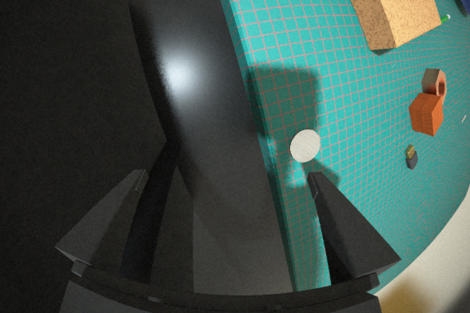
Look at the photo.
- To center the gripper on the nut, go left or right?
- Right
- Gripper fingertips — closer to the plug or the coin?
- The coin
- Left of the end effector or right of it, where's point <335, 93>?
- Right
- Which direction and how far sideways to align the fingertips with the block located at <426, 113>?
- Right 189 millimetres
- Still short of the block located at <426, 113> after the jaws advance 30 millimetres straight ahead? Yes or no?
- Yes
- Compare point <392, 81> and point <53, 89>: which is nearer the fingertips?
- Point <392, 81>
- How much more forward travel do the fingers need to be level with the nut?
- Around 69 millimetres
